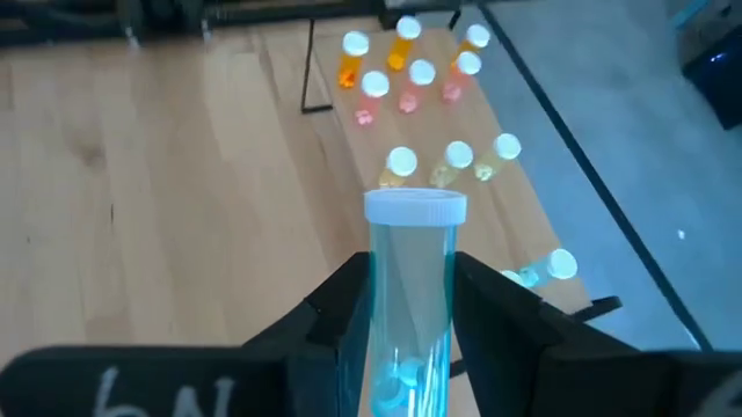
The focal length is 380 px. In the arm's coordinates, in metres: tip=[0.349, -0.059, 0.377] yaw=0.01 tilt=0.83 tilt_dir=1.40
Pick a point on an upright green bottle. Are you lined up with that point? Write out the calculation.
Upright green bottle: at (416, 272)
Going straight down, the gripper lands at: (404, 268)
Offset right in the image: about 0.000 m
Offset up in the image: about -0.004 m
Image right, in the arm's axes = (cos(yaw), sin(yaw)) = (cos(0.01), sin(0.01)) = (1.000, 0.010)
Image up, in the arm's axes = (-sin(yaw), cos(yaw)) = (-0.010, 1.000)
Move = offset right * image right + offset up * image up = 0.000 * (1.000, 0.010) + (-0.004) * (-0.010, 1.000) = (0.000, -0.004) m
New position = tip + move = (0.349, -0.059) + (0.000, -0.004) = (0.349, -0.063) m
Distance to move = sqrt(0.000^2 + (-0.004)^2) = 0.004 m
Lined up (within 0.02 m)? 0.004 < 0.02, so yes
